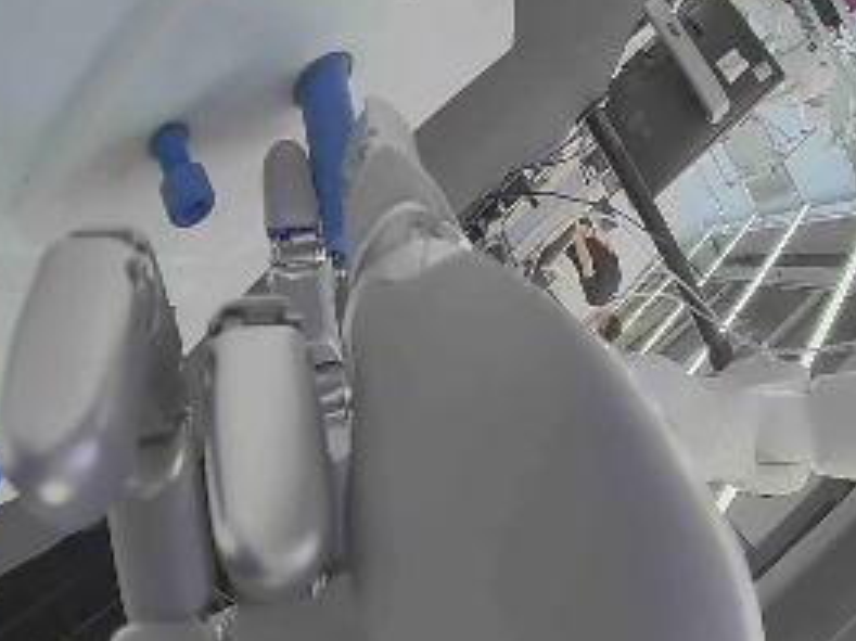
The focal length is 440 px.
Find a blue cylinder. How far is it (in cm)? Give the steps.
Pixel: (187, 193)
Edge pixels: (166, 129), (197, 221)
Size in the image = √((197 - 166)² + (221 - 129)²) = 97 px
Physical size ≈ 2.2 cm
Distance from the camera = focal length · physical size / size in the image = 440 · 2.2 / 97 = 10.0 cm
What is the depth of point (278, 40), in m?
0.104
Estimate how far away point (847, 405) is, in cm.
34.1
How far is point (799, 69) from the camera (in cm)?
201.7
